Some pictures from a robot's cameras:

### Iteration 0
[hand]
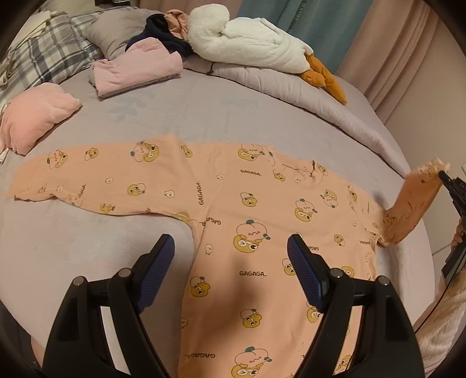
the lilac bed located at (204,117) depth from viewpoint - 0.345 meters

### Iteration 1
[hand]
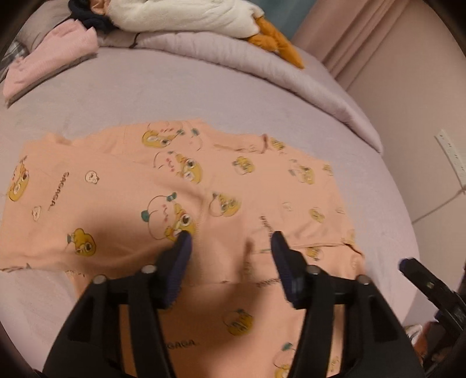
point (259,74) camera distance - 0.409 meters
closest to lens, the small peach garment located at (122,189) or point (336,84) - the small peach garment located at (122,189)
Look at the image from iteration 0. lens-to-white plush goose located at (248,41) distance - 0.399 meters
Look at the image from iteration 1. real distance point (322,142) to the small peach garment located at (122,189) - 0.386 meters
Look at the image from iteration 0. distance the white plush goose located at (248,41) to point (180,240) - 0.558 meters
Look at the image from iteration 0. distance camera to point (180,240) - 0.194 meters
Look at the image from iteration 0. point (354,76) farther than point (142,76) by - 0.586 meters
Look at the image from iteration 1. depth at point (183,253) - 0.093 meters
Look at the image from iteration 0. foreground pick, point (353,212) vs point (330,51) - point (353,212)
